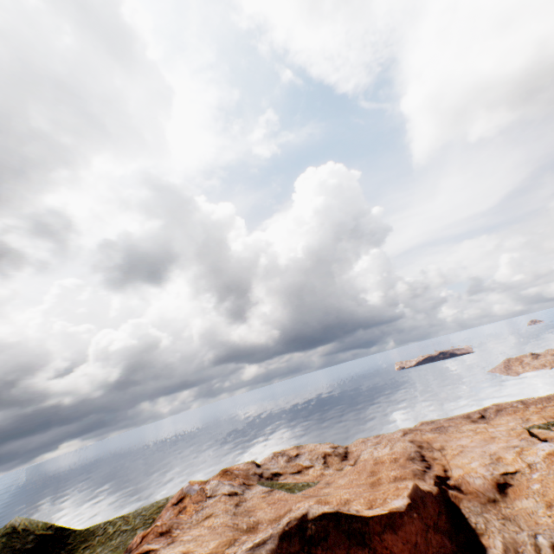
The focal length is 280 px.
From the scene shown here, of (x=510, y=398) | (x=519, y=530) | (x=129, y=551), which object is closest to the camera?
(x=129, y=551)

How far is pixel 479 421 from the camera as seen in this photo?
46.1m

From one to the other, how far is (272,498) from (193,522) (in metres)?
6.99

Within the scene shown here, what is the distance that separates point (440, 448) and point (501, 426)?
1125 cm

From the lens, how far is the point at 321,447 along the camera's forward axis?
1620 inches

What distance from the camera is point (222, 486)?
24.0m

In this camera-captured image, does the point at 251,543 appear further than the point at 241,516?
No

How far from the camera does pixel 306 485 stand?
30.2 meters

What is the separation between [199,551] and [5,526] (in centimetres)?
2226

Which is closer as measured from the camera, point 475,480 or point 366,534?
point 366,534

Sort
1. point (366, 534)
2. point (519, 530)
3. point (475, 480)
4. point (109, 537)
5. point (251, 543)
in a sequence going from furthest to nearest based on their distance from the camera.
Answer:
point (475, 480)
point (109, 537)
point (519, 530)
point (366, 534)
point (251, 543)

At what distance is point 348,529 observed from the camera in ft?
51.0

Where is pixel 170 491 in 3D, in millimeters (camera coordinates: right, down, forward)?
(-29886, 59893, 77438)

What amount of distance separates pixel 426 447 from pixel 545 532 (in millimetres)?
16438

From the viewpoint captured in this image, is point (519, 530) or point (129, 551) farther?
point (519, 530)

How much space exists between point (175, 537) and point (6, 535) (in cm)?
1764

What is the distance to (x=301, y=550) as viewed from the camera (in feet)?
47.3

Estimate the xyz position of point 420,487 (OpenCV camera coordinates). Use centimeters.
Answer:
(1157, 1703, 2238)

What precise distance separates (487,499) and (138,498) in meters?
90.0

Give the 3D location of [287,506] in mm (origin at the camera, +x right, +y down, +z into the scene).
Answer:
(836, 17748, 21391)

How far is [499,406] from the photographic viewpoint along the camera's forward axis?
49781mm

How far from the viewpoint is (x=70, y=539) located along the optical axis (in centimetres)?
2422

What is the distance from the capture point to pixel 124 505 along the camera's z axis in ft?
251
